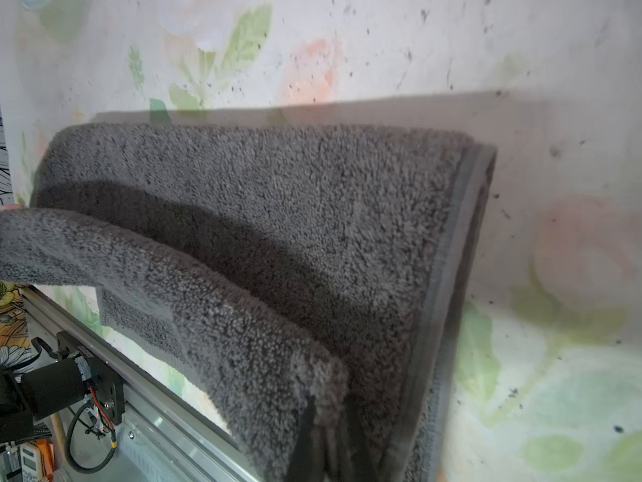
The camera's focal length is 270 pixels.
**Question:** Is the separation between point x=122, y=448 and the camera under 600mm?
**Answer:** yes

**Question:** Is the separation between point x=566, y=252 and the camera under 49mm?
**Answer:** no

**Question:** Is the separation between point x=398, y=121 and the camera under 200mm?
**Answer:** yes

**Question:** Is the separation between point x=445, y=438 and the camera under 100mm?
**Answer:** no

